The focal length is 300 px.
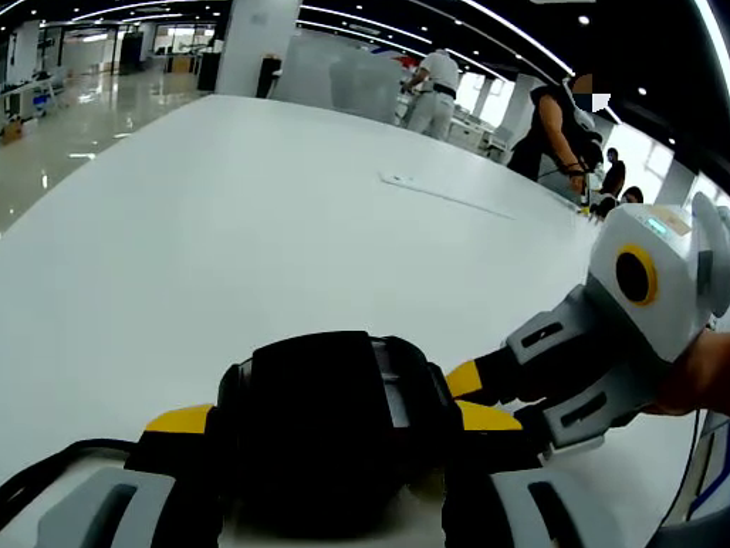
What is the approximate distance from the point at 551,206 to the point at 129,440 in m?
1.134

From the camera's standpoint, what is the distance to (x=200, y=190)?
28.4 centimetres

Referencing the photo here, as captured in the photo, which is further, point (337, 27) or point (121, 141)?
point (337, 27)

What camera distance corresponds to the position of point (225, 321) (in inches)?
6.87

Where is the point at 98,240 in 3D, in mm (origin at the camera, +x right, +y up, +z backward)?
(-225, 28, -180)

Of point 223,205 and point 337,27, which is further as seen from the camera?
point 337,27

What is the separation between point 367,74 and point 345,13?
212.26 inches

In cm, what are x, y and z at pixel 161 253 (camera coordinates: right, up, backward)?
(-15.9, 1.6, -19.7)

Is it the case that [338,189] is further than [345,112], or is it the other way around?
[345,112]

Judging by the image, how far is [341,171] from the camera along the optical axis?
1.449 ft

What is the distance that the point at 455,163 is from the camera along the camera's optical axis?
77.2 centimetres

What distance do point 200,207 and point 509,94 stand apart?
6655 mm

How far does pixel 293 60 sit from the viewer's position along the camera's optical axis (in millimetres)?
849

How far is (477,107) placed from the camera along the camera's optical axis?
5329 mm

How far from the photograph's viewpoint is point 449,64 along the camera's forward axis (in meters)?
2.062

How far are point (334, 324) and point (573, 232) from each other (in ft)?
2.704

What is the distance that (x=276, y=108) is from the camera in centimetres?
73.2

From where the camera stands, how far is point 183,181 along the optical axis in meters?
0.290

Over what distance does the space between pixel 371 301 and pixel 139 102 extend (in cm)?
490.0

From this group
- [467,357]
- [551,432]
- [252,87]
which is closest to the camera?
[551,432]

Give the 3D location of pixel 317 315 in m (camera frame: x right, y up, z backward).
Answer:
(-0.033, -0.029, -0.205)

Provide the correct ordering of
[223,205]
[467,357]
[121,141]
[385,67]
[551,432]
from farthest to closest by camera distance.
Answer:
1. [385,67]
2. [121,141]
3. [223,205]
4. [467,357]
5. [551,432]

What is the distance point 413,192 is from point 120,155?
459mm
